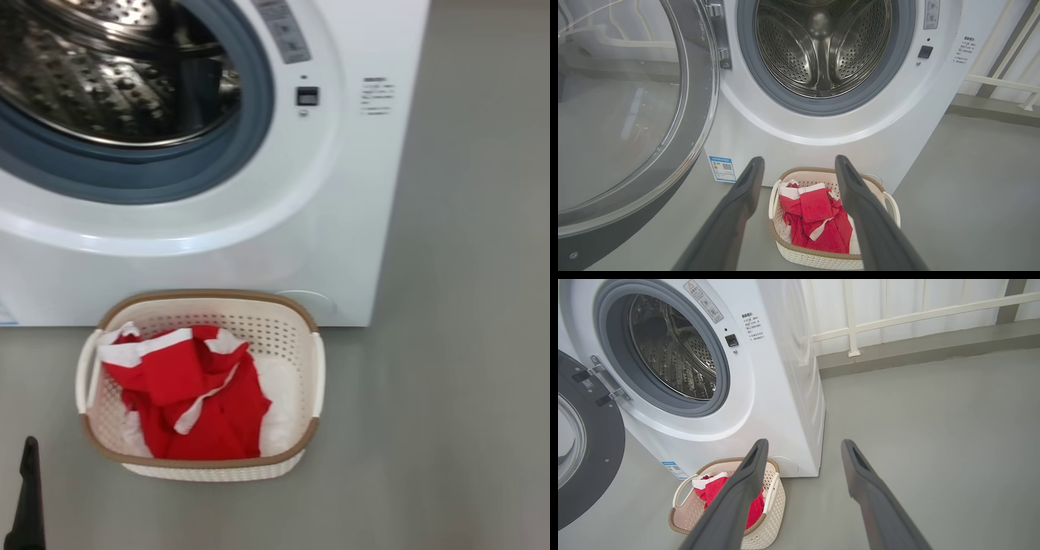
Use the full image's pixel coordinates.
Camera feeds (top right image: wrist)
Question: Say whether the spot at [905, 212] sits closer to the lens than the spot at [995, 120] does.
Answer: Yes

Question: Say whether the spot at [732, 55] sits closer to the lens than the spot at [986, 94] does.
Answer: Yes

Question: Say whether the spot at [683, 209] sits closer to the lens than the spot at [927, 66] does.
Answer: No

Question: how far away is the spot at [733, 157] from the camera in this shot
Answer: 55.5 cm

Question: Give the 3D distance separating the spot at [927, 66] and the spot at [733, 157].
Answer: 54.4 cm

Question: Could you work out the distance between the spot at [995, 120] and the spot at [683, 209]?
Answer: 188.2 cm

